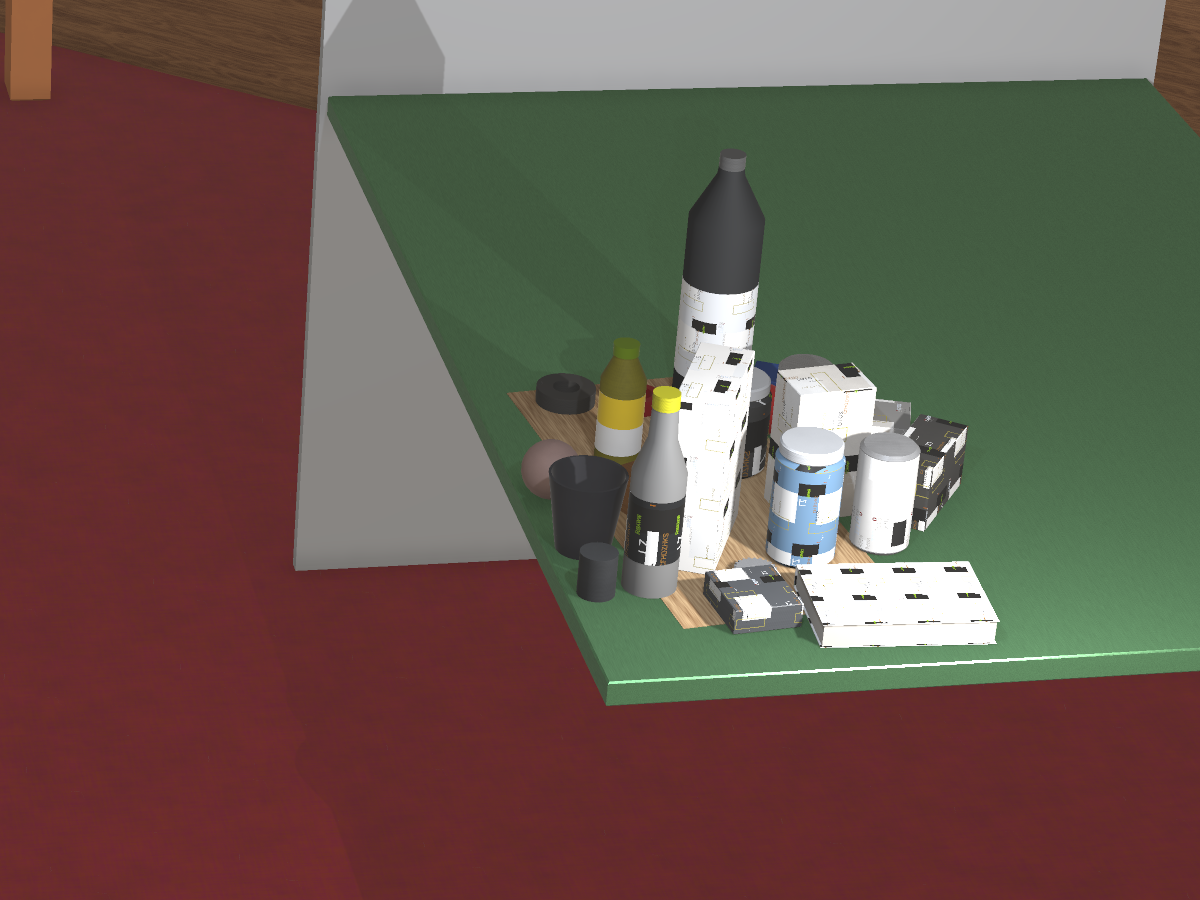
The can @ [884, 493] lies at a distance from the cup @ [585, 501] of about 0.33 metres.
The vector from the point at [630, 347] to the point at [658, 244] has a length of 0.62 metres.
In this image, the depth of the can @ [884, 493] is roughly 4.70 metres.
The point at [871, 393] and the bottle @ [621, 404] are 0.29 metres apart.
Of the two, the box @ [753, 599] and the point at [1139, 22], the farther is the point at [1139, 22].
